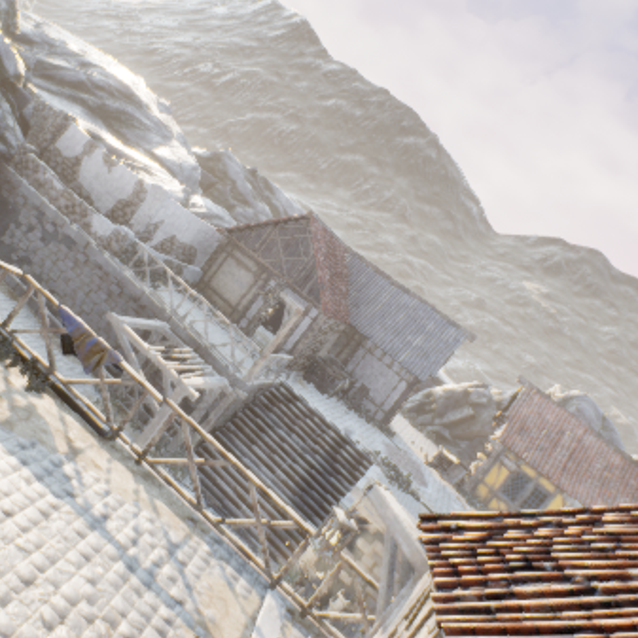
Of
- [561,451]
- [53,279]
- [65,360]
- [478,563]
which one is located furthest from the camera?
[561,451]

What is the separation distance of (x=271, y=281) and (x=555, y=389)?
21.1 meters

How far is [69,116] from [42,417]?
18537 millimetres

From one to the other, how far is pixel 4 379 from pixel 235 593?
16.0 feet

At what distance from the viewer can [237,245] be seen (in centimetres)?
2683

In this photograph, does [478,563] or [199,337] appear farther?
[199,337]

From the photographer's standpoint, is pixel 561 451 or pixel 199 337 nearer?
pixel 199 337

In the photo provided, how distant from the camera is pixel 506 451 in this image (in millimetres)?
29588

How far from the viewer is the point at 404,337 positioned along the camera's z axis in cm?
3038

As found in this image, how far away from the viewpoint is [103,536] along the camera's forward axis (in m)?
8.29

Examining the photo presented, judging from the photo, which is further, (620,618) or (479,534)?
(479,534)

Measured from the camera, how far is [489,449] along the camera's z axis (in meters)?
29.2

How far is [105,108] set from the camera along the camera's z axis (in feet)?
109

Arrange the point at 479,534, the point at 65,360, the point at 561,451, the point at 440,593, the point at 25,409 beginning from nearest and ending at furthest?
the point at 440,593 → the point at 479,534 → the point at 25,409 → the point at 65,360 → the point at 561,451

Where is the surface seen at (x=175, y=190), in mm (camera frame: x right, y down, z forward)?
(-7168, -6412, 28691)

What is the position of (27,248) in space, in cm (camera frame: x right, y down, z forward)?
(-1142, -272, 2215)

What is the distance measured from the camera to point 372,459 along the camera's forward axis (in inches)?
916

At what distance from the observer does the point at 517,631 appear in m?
5.19

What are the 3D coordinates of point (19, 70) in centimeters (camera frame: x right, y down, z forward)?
(-1345, -1111, 2425)

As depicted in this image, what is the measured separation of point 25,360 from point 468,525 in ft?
25.1

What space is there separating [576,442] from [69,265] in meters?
23.3

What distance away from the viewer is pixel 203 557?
31.9 ft

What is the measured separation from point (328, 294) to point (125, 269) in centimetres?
871
